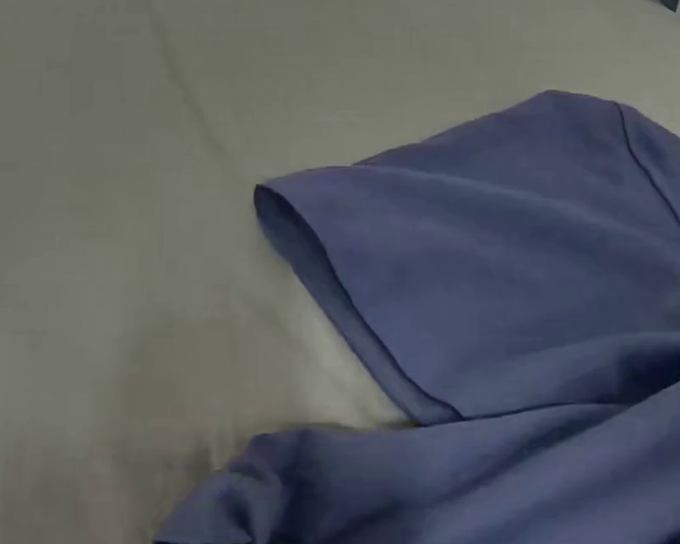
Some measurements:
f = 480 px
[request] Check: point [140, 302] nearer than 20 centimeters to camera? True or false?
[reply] true
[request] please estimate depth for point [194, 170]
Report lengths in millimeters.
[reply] 167 millimeters
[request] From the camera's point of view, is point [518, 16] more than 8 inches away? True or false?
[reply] true
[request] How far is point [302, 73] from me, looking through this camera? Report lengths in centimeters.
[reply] 22.4 centimeters
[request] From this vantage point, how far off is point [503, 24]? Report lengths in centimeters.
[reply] 34.0 centimeters
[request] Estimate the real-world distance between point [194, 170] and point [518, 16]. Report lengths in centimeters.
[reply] 34.5 centimeters
